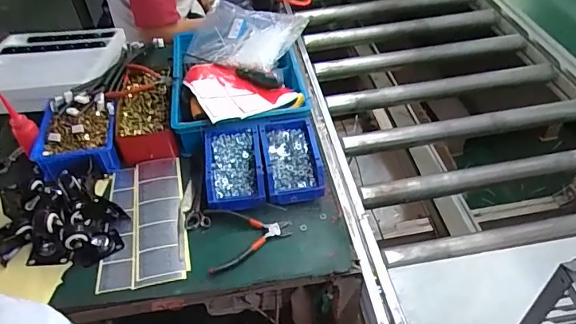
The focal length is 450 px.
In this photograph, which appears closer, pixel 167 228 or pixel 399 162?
pixel 167 228

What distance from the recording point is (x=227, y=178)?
82.2cm

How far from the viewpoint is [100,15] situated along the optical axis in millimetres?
2141

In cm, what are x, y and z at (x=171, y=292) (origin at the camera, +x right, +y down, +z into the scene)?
(-18.1, 20.4, 70.4)

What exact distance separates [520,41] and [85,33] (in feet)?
3.749

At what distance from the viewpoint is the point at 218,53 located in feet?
3.439

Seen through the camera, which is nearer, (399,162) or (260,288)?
(260,288)

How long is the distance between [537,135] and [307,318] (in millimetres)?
1383

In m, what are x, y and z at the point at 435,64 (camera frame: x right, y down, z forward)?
(0.399, -0.265, 1.221)

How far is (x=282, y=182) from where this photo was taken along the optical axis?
0.815 metres

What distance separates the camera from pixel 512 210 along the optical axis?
1147mm

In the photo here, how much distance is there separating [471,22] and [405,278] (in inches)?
34.61

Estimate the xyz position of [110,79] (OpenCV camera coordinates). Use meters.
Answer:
(-0.382, -0.178, 0.969)

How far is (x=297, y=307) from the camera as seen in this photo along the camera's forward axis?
107.7 centimetres

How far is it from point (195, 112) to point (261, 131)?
0.139 m

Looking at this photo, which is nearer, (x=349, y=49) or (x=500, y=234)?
(x=500, y=234)

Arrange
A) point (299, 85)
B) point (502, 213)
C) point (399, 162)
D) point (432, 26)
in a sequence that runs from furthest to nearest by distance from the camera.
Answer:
point (399, 162) → point (432, 26) → point (502, 213) → point (299, 85)

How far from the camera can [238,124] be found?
87.7 cm

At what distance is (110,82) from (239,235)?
18.27 inches

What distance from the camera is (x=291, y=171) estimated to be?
32.40 inches

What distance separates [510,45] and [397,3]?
1.208 ft

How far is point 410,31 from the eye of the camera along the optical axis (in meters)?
1.292

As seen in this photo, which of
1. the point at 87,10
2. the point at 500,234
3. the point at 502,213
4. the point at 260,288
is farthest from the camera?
the point at 87,10
